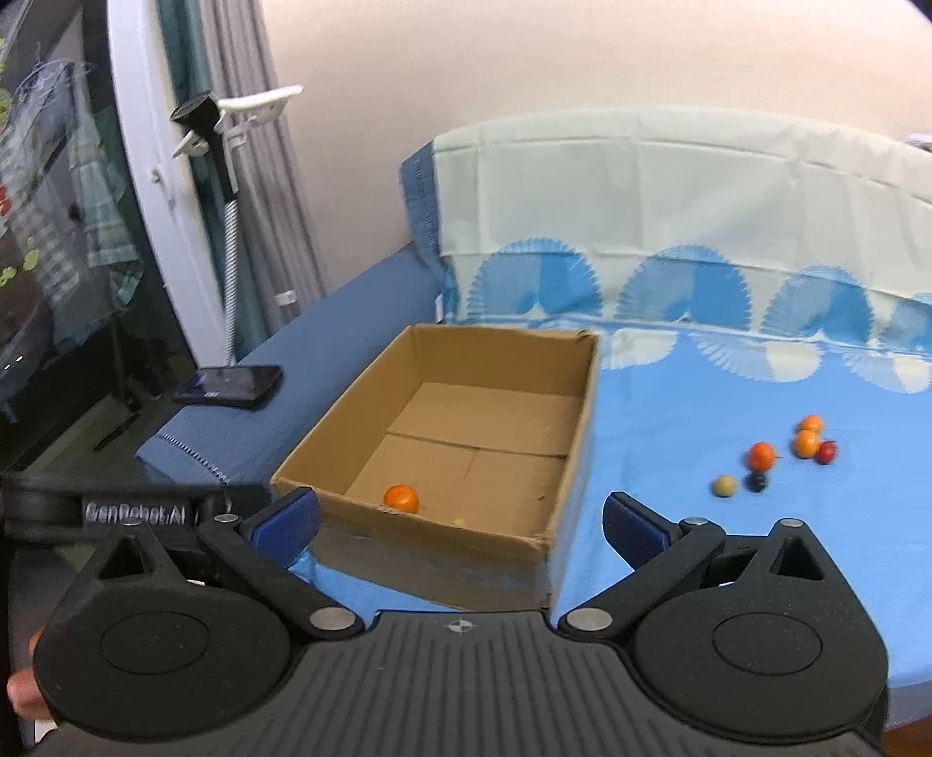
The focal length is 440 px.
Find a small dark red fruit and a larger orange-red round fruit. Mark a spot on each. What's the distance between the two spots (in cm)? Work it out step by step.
Small dark red fruit: pixel (826, 453), depth ≈ 42.1 cm
Larger orange-red round fruit: pixel (402, 495), depth ≈ 46.0 cm
Difference in the image plane ≈ 54.5 cm
Depth difference = 46.0 − 42.1 = 3.9 cm
Distance = √(difference in the image plane² + depth difference²) = √(54.5² + 3.9²) = 54.6 cm
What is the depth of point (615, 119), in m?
0.642
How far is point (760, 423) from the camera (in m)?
0.519
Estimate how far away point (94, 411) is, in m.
1.705
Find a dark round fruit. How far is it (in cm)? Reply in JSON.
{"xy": [755, 482], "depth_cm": 42.9}
